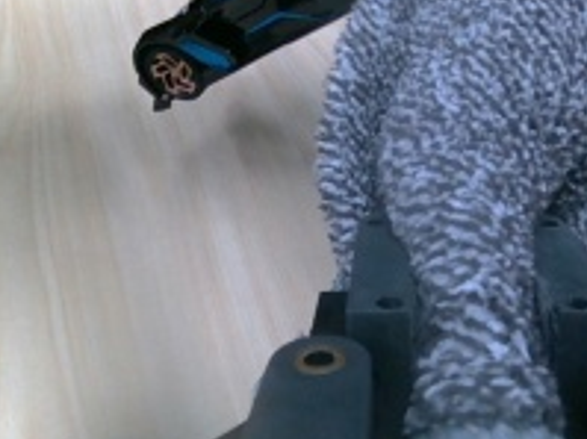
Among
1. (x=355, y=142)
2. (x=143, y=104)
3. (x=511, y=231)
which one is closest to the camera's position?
(x=511, y=231)

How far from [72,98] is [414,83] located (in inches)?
10.44

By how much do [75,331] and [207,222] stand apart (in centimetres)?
6.1

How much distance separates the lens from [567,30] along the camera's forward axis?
89mm

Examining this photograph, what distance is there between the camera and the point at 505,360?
73 mm

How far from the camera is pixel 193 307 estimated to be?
0.238 meters

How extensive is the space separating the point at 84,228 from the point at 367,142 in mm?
189

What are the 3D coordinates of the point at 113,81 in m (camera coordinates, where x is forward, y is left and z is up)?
(0.332, 0.085, 0.068)

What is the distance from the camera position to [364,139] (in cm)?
11.0

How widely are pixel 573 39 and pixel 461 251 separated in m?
0.037

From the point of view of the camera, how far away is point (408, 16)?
0.347 feet

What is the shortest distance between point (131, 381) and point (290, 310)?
5.7cm

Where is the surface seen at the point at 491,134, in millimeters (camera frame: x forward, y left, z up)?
(88, -28, 12)

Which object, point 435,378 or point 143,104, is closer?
point 435,378

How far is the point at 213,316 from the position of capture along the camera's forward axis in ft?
0.766

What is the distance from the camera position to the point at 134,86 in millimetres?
326

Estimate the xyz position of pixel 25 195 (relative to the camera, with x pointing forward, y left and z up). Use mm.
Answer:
(290, 110, 10)

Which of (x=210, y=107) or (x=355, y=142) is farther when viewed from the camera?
(x=210, y=107)

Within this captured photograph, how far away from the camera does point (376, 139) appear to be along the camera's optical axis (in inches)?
4.14

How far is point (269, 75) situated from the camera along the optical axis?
0.314 meters

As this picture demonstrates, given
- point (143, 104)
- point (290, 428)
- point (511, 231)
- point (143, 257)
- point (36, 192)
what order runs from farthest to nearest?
1. point (143, 104)
2. point (36, 192)
3. point (143, 257)
4. point (511, 231)
5. point (290, 428)

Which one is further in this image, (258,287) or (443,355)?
(258,287)

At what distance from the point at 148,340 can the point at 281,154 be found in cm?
9.5
